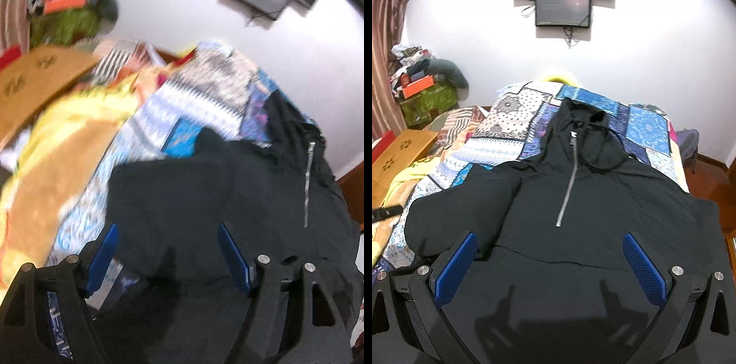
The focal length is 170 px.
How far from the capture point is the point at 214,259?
0.197m

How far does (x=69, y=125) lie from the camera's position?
7.14 inches

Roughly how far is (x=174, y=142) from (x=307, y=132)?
35.5 centimetres

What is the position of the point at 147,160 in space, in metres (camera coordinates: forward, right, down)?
(0.223, -0.045, -0.028)

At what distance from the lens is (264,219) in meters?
0.248

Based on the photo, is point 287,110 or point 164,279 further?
point 287,110

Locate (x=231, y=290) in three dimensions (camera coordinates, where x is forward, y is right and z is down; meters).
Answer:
(0.173, 0.062, 0.131)

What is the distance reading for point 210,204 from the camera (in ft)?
0.751

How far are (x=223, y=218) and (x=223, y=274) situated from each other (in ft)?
0.252

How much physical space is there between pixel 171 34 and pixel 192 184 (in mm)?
1019

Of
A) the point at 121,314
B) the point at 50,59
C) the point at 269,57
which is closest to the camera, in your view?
the point at 121,314

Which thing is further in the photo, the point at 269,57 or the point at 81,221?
the point at 269,57

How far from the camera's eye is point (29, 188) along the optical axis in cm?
14.3

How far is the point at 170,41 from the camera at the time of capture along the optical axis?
786mm

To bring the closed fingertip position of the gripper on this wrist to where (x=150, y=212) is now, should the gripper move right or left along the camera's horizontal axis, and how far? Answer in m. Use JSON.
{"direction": "left", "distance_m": 0.026}

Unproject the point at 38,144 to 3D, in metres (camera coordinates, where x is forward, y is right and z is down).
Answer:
(0.163, -0.185, -0.049)

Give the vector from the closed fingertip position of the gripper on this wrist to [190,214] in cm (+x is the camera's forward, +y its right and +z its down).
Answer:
(8.2, 2.2, 0.8)

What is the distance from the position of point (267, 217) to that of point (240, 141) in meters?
0.159

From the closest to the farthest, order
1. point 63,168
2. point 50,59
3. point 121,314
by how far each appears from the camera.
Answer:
point 121,314 → point 63,168 → point 50,59

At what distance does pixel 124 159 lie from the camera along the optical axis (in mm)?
230

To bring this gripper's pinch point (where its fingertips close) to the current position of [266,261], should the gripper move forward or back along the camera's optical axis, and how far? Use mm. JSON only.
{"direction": "back", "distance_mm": 59}

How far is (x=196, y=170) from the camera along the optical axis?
9.46 inches

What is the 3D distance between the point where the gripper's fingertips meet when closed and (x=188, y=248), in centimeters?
8.1

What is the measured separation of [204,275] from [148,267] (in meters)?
0.067

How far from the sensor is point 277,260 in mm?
209

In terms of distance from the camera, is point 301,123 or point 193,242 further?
point 301,123

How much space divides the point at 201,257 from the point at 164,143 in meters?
0.202
